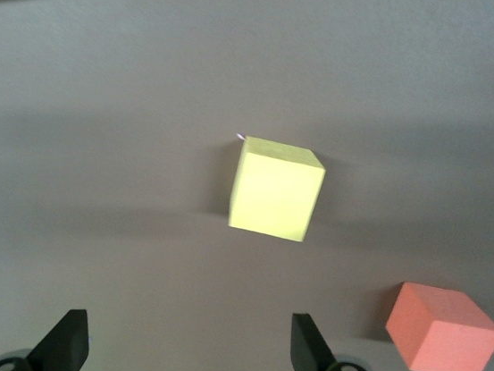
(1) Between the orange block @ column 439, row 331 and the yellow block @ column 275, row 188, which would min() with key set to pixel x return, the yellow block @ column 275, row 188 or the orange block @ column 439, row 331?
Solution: The yellow block
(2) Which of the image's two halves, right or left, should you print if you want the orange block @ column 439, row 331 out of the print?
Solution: Left
